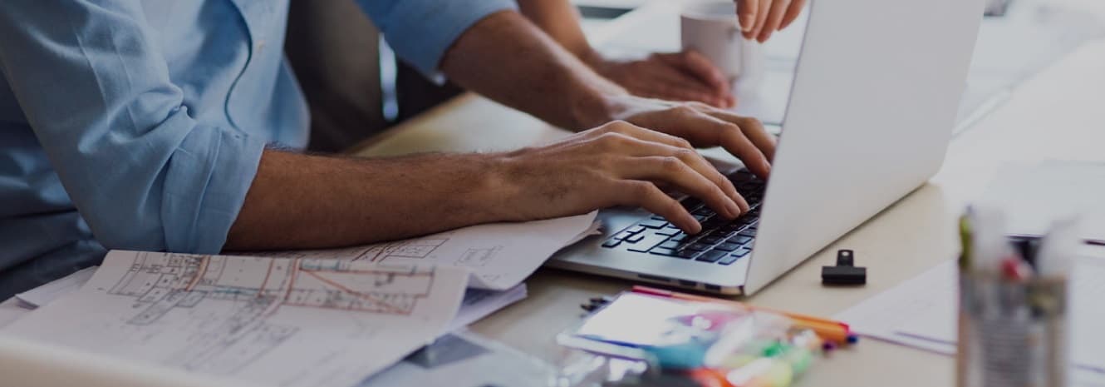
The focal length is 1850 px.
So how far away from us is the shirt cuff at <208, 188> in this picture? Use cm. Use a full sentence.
In camera coordinates, the shirt cuff at <208, 188> has a depth of 172cm.
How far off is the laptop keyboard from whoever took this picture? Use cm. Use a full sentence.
Along the camera's viewing axis, the laptop keyboard is 169cm out.
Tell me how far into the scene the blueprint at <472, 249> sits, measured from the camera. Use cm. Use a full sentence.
Along the camera's viewing axis, the blueprint at <472, 249> is 167cm out.
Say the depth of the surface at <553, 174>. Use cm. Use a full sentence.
Seen from the camera, the surface at <553, 174> lies at a depth of 175cm.
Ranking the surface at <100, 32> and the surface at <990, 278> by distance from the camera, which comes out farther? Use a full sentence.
Measured from the camera, the farther of the surface at <100, 32> and the surface at <990, 278> is the surface at <100, 32>.
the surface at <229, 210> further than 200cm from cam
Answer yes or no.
No.
